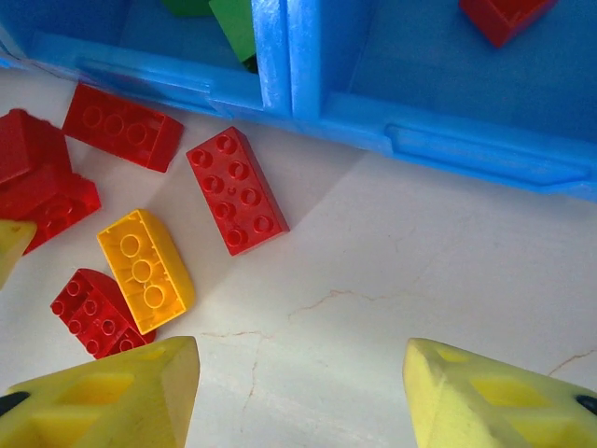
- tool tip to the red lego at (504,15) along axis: 0.12m.
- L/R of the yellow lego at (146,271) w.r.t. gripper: Left.
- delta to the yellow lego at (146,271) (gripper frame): Left: 0.09m, down: 0.04m and forward: 0.10m.
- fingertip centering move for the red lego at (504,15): Right: 0.09m and up: 0.08m.
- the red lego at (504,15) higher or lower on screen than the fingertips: Higher.
